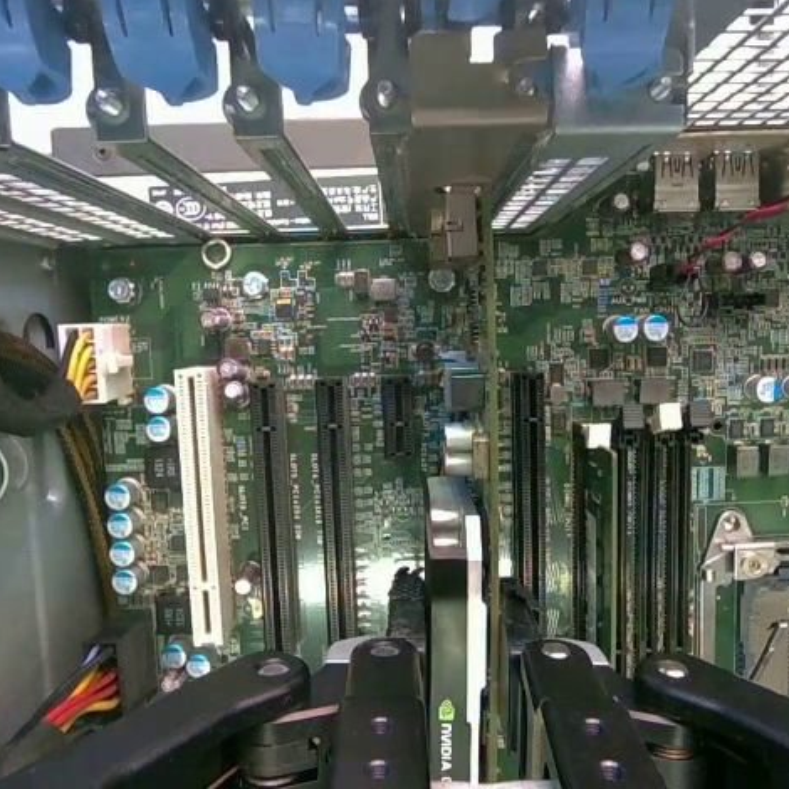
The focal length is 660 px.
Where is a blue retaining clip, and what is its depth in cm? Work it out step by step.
Location: (301, 34)
Edges: (256, 45), (347, 41)
Span in pixels = √((347 - 256)² + (45 - 41)²) = 91 px
Actual span ≈ 1.2 cm
Distance from the camera = focal length · actual span / span in pixels = 660 · 1.2 / 91 = 8.7 cm
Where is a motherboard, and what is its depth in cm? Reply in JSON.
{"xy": [343, 318], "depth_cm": 20.8}
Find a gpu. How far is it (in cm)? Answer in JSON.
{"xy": [457, 655], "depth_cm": 13.0}
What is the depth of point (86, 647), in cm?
19.4
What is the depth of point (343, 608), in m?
0.21
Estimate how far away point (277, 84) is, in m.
0.10
